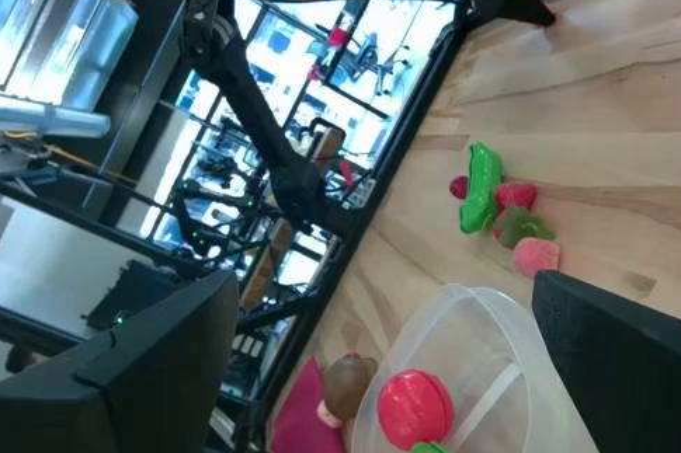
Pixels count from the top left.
Question: How far must the arm move sideways so the gripper is aligned with the red strawberry at x=516, y=192?
Answer: 0.117 metres to the right

Question: Should the end effector go left or right so it's aligned with the green pea pod at x=478, y=212?
Answer: Right

Question: Still short of the green pea pod at x=478, y=212 after the jaws advance 0.1 metres straight ahead?
Answer: Yes

